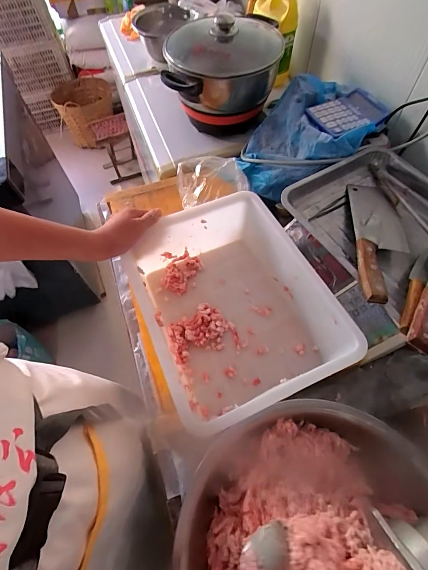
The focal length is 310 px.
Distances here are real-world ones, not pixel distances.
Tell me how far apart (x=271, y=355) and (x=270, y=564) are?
0.296m

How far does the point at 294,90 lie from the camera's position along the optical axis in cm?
73.0

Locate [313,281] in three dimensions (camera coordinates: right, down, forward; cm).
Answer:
(16.7, -0.6, 51.5)

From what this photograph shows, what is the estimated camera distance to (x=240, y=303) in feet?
1.992

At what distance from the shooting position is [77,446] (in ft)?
1.181

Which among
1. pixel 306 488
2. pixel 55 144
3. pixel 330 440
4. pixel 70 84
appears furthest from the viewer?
pixel 55 144

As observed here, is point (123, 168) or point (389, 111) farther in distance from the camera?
point (123, 168)

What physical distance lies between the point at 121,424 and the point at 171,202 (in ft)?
1.682

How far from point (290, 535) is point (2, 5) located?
248.2cm

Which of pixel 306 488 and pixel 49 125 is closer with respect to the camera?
pixel 306 488

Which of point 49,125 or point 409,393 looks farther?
point 49,125

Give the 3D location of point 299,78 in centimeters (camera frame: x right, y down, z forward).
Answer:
(20.3, -49.0, 72.6)

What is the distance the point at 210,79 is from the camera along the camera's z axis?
697mm

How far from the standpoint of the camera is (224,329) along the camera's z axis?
1.861 feet

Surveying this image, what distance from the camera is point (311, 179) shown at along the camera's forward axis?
0.637m

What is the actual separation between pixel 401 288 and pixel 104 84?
238.1cm

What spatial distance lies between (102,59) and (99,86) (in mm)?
274

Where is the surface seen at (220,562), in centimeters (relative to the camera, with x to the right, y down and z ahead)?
(0.8, 36.7, 40.7)

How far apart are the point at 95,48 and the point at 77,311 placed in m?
1.564

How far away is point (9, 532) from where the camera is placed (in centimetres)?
22.5

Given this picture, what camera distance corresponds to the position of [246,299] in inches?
24.09

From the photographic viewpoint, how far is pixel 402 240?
24.04 inches

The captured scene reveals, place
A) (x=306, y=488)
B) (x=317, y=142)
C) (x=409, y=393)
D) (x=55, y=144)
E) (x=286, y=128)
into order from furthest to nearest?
(x=55, y=144) → (x=286, y=128) → (x=317, y=142) → (x=409, y=393) → (x=306, y=488)
